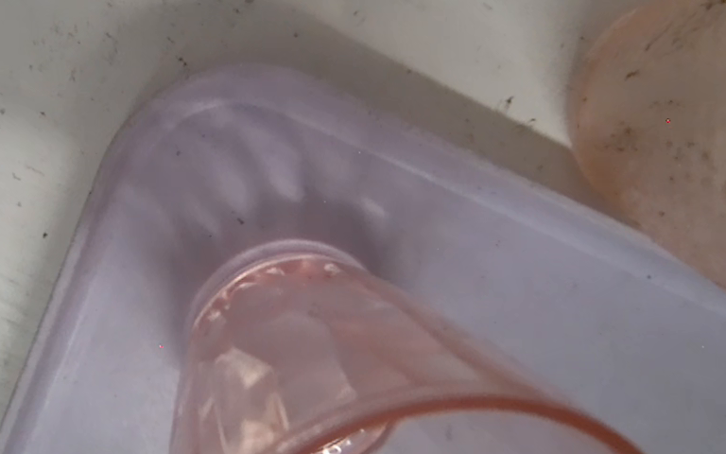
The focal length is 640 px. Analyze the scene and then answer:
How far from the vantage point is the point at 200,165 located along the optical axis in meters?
0.143

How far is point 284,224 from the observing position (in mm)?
154

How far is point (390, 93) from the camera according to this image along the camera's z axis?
0.159 metres

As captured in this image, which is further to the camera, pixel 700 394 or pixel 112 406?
pixel 700 394

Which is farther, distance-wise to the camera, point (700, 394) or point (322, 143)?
point (700, 394)

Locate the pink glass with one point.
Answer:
(391, 427)

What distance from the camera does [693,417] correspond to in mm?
212

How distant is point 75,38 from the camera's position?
129 millimetres

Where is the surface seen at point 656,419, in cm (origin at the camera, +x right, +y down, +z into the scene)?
(7.4, 4.8, 20.8)

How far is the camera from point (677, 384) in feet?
0.680

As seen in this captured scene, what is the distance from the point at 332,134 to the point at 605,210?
77 millimetres

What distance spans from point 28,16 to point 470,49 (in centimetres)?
10.2

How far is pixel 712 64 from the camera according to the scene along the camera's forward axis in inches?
5.52

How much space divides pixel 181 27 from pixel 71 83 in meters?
0.028

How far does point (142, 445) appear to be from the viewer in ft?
0.516

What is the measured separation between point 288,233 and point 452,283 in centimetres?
4.5

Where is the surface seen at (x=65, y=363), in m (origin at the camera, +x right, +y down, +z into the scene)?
(-0.071, 0.032, 0.144)
